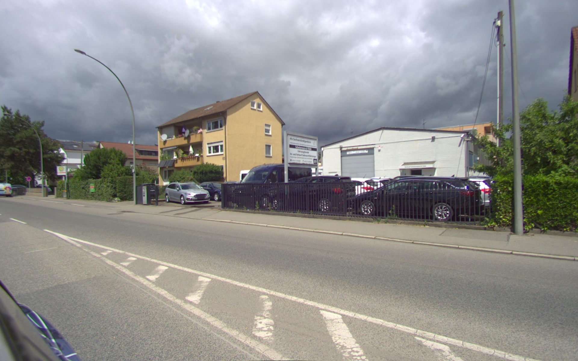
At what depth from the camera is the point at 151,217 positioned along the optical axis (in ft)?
48.2

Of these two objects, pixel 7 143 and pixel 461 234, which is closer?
pixel 461 234

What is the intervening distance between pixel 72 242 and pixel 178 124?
111ft

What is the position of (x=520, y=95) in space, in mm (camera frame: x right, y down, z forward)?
(6201, -2146, 7899)

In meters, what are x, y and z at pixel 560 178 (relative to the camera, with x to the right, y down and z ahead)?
(6.86, -0.03, 7.47)

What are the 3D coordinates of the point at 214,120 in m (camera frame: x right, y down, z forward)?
(-8.25, -6.70, 35.22)

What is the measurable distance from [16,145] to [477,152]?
60.3m

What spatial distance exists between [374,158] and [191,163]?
861 inches

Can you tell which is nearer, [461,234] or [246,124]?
[461,234]

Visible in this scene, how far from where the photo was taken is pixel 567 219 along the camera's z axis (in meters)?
7.42

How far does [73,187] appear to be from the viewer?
30.4 meters

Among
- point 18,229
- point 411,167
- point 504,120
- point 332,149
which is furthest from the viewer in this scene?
point 332,149

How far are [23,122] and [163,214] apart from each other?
44.3m

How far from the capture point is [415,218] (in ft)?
31.9

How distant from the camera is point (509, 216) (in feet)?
26.6

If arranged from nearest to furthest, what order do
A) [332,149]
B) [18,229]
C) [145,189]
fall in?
[18,229]
[145,189]
[332,149]

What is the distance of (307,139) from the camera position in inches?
591

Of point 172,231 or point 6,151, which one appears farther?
point 6,151

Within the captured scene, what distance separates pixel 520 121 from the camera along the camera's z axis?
7.85m

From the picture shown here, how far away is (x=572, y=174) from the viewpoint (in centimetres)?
772

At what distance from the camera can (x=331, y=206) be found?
11.8m

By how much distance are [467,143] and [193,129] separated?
31.5m

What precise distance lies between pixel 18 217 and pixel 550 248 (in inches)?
793
